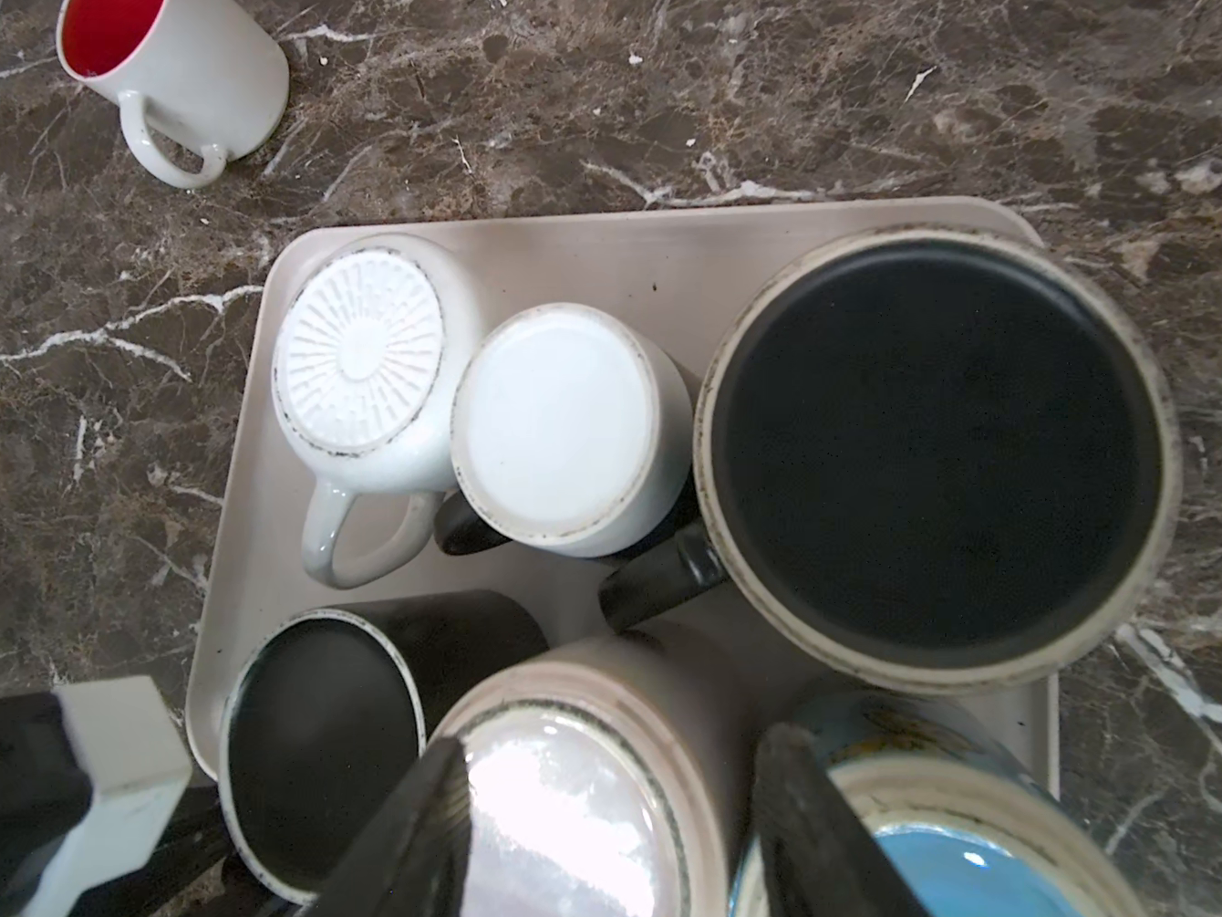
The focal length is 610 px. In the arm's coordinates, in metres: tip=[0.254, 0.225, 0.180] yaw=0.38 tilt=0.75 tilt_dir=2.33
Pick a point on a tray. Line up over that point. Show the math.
Tray: pixel (594, 254)
Where the gripper would land: (743, 638)
Error right in the picture ≈ -0.062 m
Error up in the picture ≈ 0.167 m
Picture right, in the arm's axes = (cos(yaw), sin(yaw)) = (cos(0.38), sin(0.38)) = (0.929, 0.371)
Picture up, in the arm's axes = (-sin(yaw), cos(yaw)) = (-0.371, 0.929)
Move = error right × picture right + error up × picture up = -0.062 × (0.929, 0.371) + 0.167 × (-0.371, 0.929) = (-0.120, 0.132) m
New position = tip + move = (0.254, 0.225) + (-0.120, 0.132) = (0.134, 0.357) m
Distance to move = √((-0.120)² + 0.132²) = 0.178 m
Lined up before moving (within 0.02 m)? 0.178 ≥ 0.02, so no
